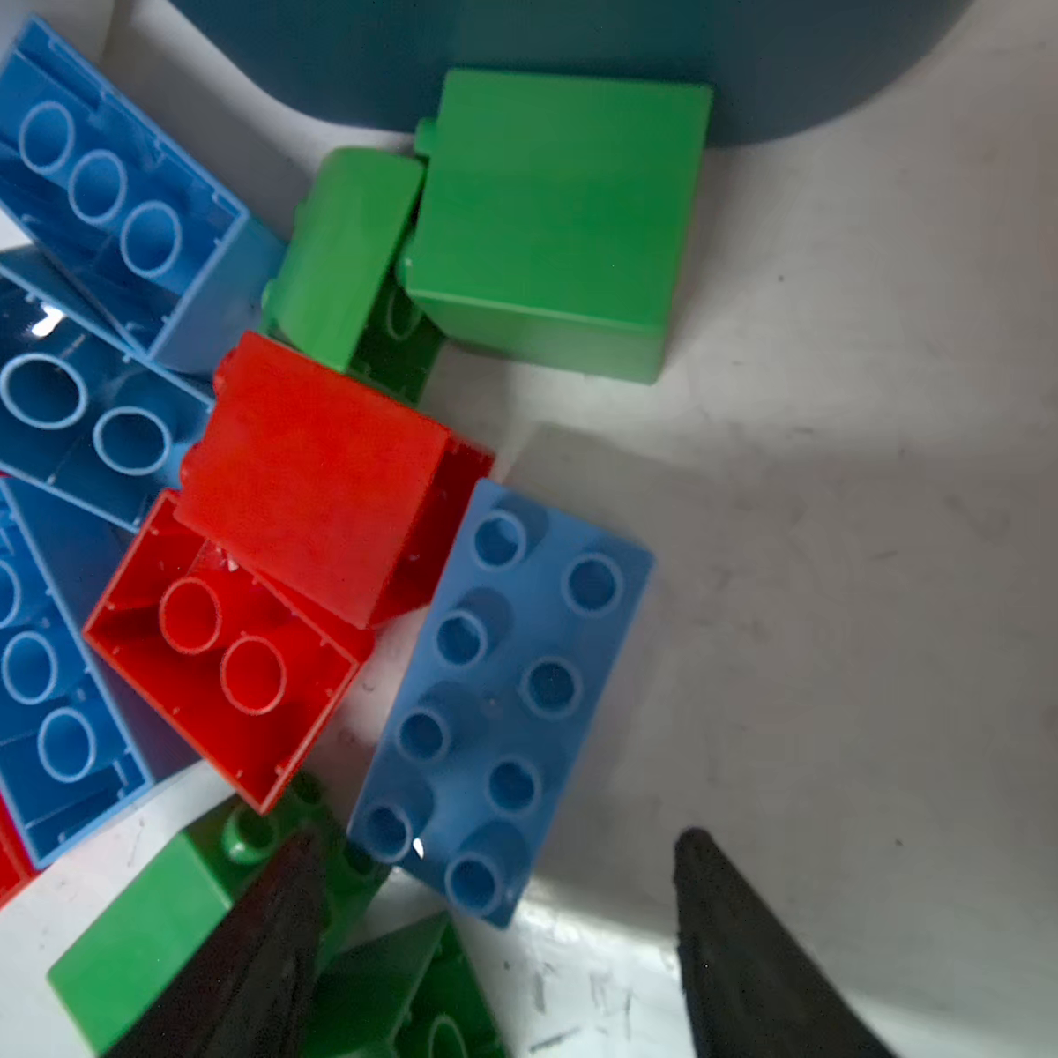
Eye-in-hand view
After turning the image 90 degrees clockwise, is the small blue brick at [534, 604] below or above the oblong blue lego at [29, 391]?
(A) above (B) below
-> (B)
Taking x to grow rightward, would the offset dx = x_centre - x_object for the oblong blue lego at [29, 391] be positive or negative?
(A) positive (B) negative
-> (A)
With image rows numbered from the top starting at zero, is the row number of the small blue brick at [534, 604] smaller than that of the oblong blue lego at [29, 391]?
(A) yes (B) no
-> (B)
